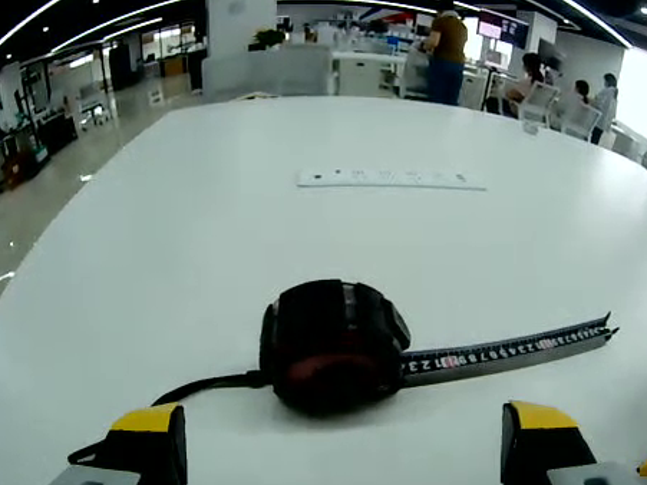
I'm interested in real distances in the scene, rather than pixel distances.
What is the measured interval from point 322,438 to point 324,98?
911 millimetres

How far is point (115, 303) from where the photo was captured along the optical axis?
0.26 m

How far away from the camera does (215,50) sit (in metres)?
4.24

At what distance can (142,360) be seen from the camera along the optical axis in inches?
8.34

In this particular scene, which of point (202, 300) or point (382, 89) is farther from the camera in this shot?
point (382, 89)

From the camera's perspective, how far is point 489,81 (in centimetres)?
276.9

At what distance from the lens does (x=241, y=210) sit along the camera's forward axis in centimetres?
37.7

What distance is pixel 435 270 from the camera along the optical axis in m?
0.29

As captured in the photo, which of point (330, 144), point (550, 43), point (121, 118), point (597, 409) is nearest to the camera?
point (597, 409)

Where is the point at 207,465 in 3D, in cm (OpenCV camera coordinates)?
(-8.2, 14.5, 15.2)

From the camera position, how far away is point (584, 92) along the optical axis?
2311mm

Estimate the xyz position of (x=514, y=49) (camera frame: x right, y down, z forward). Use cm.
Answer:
(217.7, -237.9, 258.0)

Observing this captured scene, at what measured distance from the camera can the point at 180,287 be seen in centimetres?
27.7

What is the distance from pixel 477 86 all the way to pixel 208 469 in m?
3.83

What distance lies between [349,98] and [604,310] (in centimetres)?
88.4

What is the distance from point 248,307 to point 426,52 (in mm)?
3159

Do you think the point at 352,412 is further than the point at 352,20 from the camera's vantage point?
No

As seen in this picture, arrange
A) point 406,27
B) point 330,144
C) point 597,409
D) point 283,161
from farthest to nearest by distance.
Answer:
1. point 406,27
2. point 330,144
3. point 283,161
4. point 597,409

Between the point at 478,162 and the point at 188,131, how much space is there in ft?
2.13

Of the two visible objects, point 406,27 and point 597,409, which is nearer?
point 597,409

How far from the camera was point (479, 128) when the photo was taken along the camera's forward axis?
29.03 inches

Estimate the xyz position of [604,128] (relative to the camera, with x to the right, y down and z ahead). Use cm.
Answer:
(336.6, -150.1, 234.2)

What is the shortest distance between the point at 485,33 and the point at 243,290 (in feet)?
12.73
